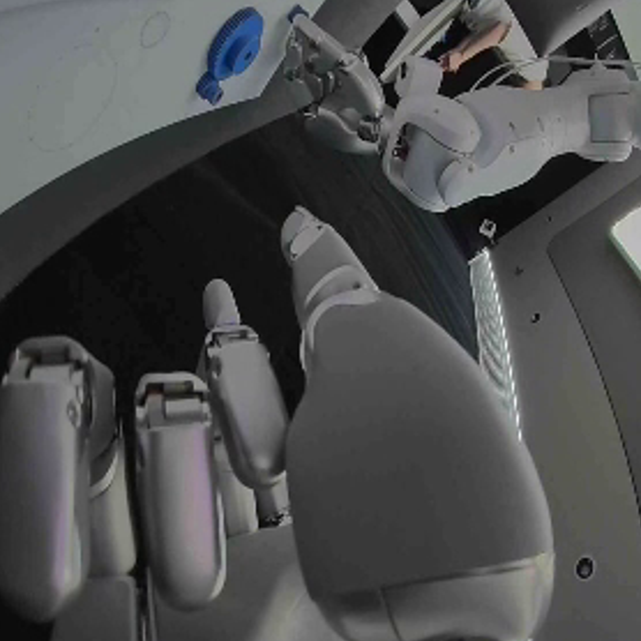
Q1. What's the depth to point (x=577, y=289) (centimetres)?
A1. 178.2cm

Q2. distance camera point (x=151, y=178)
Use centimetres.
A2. 31.2cm

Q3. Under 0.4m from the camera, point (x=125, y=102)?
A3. yep

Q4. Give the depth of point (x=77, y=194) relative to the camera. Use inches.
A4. 8.1in

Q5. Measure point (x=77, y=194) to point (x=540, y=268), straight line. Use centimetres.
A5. 279.7cm

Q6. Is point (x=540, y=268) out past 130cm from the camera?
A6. yep

